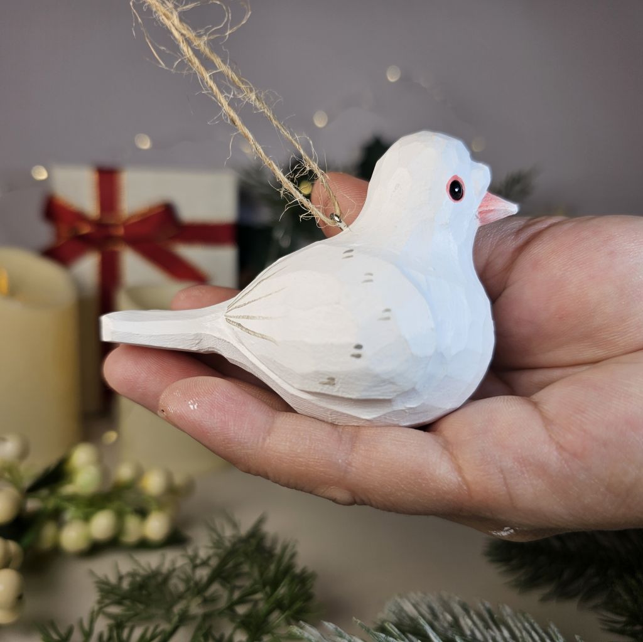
[request] Please work out how wide the red ribbon is. Tell me briefly.
[reply] Approximately 12.1 centimetres.
[request] Please work out how wide the cream pillar candle near (147, 424) is. Tell me briefly.
[reply] Approximately 6.8 centimetres.
[request] Please work out how wide the white gift box is. Tell me briefly.
[reply] Approximately 12.2 centimetres.
[request] Report the longest visible dimension of the cream pillar candle near (147, 424). Tell me briefly.
[reply] close to 11.2 centimetres
[request] Checking: how far is the cream pillar candle near (147, 424) from the red ribbon near (127, 235)? Tell me briefly.
[reply] About 13.0 centimetres apart.
